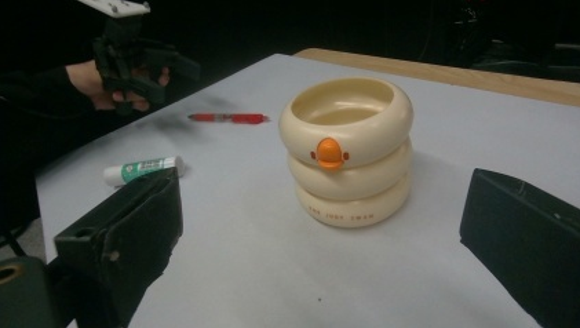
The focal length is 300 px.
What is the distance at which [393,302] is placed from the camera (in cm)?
19.9

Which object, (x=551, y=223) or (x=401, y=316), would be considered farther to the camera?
(x=401, y=316)

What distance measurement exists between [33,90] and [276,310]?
0.429 m

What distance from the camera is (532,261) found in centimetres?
6.7

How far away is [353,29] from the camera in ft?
4.855

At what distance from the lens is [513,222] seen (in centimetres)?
7.1

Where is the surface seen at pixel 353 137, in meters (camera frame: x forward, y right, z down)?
(0.195, 0.041, -0.017)

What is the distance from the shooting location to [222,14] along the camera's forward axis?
0.710m

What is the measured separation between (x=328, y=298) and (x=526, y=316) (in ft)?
0.390

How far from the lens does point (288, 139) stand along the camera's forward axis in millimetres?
222

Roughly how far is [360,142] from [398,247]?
0.307 ft

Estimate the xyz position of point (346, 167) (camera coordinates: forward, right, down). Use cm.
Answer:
(20.6, 3.9, 0.2)

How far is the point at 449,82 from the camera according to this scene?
45.3cm

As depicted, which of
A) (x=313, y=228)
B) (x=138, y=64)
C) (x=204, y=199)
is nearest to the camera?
(x=313, y=228)

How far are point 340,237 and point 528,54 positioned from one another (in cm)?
184.0

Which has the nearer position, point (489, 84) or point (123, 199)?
point (123, 199)

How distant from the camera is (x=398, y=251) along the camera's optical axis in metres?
0.227

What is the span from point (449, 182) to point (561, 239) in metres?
0.228

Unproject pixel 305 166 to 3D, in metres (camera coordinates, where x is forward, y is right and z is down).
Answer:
(0.227, 0.011, 0.002)

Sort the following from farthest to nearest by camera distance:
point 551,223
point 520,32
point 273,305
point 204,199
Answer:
point 520,32
point 204,199
point 273,305
point 551,223

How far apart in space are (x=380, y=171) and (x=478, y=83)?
0.328 metres

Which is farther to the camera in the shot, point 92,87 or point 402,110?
point 92,87

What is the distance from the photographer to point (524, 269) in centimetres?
6.9
